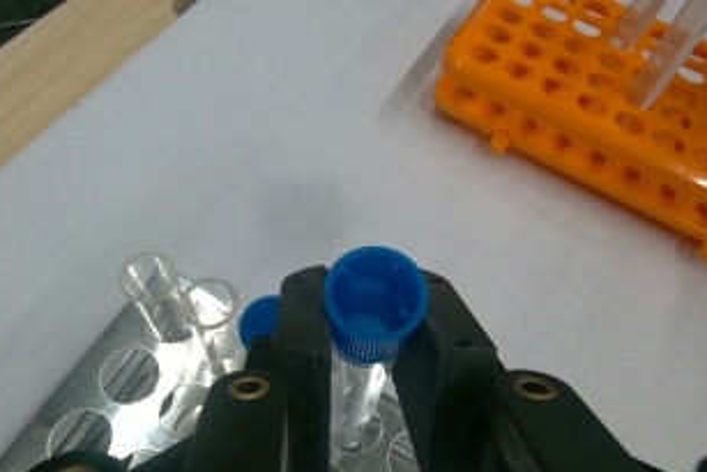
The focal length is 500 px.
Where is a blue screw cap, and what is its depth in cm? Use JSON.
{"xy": [374, 293], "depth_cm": 9.9}
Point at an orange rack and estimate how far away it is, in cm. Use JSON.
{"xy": [696, 160], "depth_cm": 27.3}
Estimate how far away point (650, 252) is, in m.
0.296
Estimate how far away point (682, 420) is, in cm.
24.9
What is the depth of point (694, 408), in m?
0.253
